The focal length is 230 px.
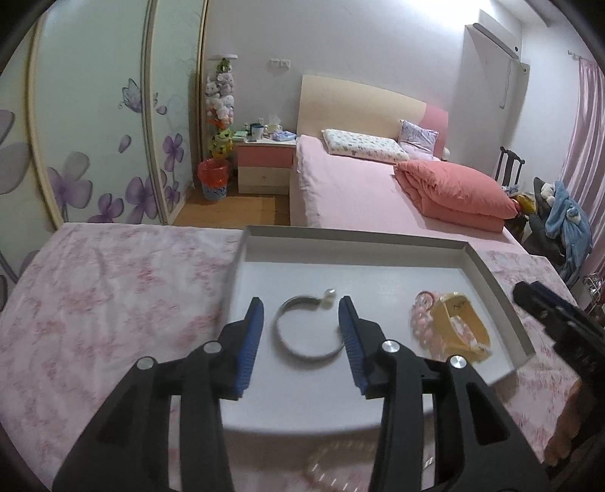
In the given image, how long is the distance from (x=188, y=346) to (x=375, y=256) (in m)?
0.232

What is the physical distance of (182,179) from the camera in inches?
63.33

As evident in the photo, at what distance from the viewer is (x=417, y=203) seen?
114.0 cm

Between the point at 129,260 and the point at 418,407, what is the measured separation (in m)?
0.312

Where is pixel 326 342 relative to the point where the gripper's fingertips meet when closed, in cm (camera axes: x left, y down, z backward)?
(-2.2, 4.9, -6.2)

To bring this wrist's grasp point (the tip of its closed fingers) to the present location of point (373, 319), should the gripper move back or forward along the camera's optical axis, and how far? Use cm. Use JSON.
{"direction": "forward", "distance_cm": 8.5}

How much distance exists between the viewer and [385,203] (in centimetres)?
110.3

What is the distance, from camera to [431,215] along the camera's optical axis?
1.054m

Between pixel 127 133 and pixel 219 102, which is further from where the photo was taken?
pixel 219 102

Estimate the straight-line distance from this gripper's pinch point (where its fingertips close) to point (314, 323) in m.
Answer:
0.085

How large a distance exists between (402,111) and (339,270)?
2.099 metres

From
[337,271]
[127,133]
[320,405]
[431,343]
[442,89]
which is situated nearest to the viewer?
[320,405]

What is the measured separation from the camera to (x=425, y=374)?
6.1 centimetres

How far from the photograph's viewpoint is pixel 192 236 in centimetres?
28.4

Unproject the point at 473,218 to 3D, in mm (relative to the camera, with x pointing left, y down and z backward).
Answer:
(-942, -157, -1013)

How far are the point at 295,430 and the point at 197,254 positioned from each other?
219mm

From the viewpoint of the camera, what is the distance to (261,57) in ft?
4.687

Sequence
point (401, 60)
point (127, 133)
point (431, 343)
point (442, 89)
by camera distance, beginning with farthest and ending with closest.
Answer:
point (442, 89)
point (401, 60)
point (127, 133)
point (431, 343)

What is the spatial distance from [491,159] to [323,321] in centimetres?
318.5

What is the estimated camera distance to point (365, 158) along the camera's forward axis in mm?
1568

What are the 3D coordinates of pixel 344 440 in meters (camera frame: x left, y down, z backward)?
(-0.031, 0.143, -0.125)

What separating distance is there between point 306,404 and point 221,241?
8.40 inches

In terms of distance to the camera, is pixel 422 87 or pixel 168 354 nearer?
pixel 168 354

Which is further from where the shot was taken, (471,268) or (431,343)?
(471,268)

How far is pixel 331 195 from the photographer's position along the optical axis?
3.549ft

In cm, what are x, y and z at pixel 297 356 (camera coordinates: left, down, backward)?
(0.4, 8.9, -17.4)

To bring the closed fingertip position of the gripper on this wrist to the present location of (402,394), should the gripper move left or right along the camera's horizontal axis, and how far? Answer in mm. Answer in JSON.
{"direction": "right", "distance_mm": 29}
